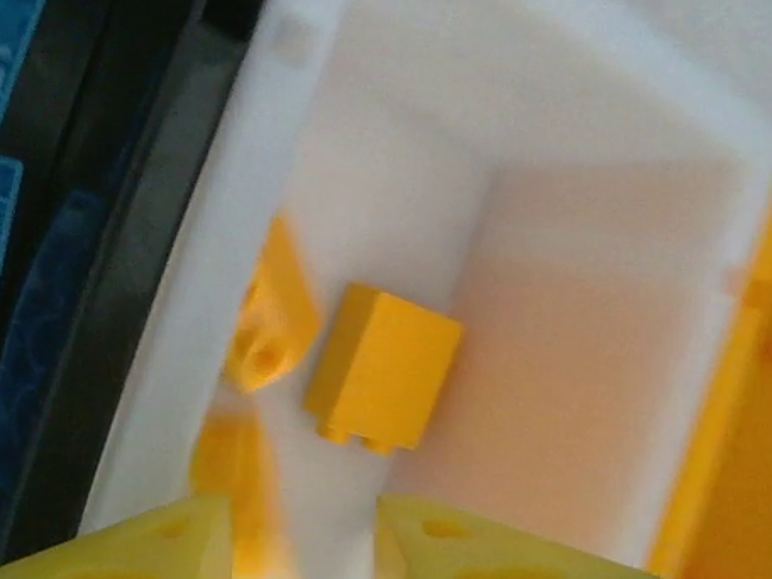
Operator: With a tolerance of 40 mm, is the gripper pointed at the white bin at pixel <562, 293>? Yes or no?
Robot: no
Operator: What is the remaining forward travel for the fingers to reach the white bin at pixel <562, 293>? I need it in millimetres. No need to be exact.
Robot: 83 mm
